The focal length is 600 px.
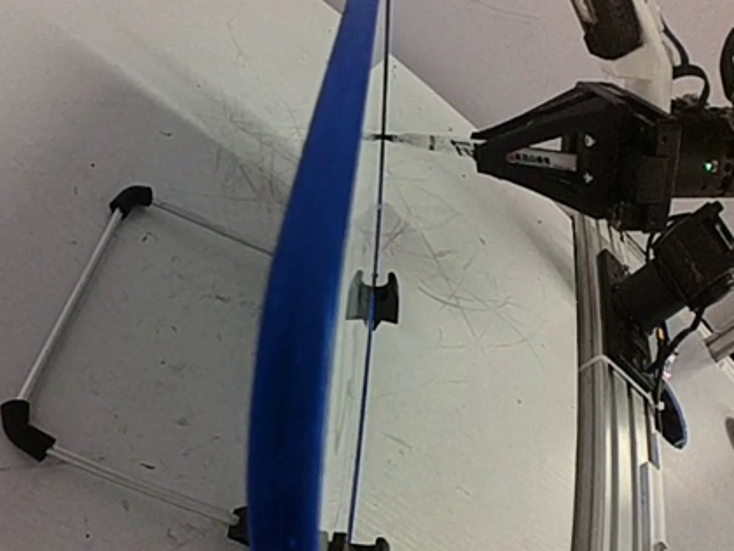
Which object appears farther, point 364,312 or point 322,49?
point 322,49

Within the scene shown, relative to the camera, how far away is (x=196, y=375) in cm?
26.2

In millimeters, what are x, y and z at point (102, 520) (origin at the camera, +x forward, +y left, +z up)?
(195, 98, -93)

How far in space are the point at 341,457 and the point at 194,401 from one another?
0.080 meters

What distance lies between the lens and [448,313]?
41.9 centimetres

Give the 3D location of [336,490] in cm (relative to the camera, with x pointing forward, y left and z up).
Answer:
(27.3, 1.3, -10.3)

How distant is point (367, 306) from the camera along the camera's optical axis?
14.33 inches

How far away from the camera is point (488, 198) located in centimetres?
58.9

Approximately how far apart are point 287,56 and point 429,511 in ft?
1.307

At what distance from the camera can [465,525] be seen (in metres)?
0.310

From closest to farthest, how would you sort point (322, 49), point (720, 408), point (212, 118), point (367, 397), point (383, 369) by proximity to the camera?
1. point (367, 397)
2. point (383, 369)
3. point (212, 118)
4. point (322, 49)
5. point (720, 408)

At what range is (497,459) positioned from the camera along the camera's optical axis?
360 mm

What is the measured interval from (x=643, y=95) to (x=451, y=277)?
0.680 feet

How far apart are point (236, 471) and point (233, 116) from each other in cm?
25.5

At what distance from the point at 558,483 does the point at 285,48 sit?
1.420ft

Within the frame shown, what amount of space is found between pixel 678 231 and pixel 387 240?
31.0cm

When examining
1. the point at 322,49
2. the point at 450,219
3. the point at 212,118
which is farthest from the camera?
the point at 322,49

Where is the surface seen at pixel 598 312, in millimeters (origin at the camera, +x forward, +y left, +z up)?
(569, -234, -37)

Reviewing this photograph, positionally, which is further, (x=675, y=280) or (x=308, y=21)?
(x=308, y=21)

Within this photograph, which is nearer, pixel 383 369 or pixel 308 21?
pixel 383 369

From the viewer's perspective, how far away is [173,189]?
323mm

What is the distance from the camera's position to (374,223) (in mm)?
428

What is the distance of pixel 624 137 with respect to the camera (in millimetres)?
301
